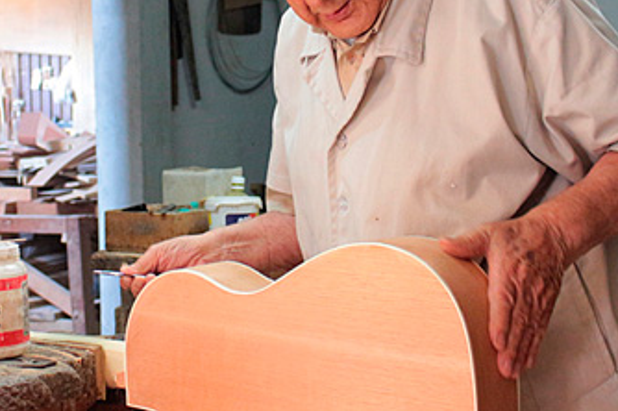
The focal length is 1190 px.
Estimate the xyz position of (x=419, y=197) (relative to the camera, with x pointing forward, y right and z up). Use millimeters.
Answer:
(1680, 151, 12)

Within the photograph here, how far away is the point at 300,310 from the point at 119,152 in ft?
16.5

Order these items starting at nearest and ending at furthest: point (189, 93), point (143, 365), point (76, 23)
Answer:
point (143, 365), point (189, 93), point (76, 23)

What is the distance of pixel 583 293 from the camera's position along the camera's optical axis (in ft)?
5.45

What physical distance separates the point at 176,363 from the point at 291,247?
1.20 ft

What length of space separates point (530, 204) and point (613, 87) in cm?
21

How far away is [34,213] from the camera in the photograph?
7.06 m

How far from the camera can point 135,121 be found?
256 inches

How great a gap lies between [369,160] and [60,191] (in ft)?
19.3

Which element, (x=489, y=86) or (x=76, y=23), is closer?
(x=489, y=86)

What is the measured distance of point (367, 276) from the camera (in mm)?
1535

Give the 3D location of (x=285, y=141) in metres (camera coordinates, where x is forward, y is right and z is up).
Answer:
(2.00, -0.04, 0.11)

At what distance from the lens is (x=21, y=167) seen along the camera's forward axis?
307 inches

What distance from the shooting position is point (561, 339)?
1652 millimetres

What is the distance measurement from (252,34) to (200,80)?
644 millimetres

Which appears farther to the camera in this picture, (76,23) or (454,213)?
(76,23)

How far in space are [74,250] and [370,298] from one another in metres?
5.36

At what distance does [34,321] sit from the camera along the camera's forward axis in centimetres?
718

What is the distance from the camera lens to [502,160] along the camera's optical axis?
65.3 inches

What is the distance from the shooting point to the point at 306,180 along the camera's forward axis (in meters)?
1.87

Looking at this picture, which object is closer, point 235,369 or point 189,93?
point 235,369

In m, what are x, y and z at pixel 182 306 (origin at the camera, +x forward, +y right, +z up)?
(1.79, -0.19, -0.15)

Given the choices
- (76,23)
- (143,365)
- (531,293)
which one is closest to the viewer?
(531,293)
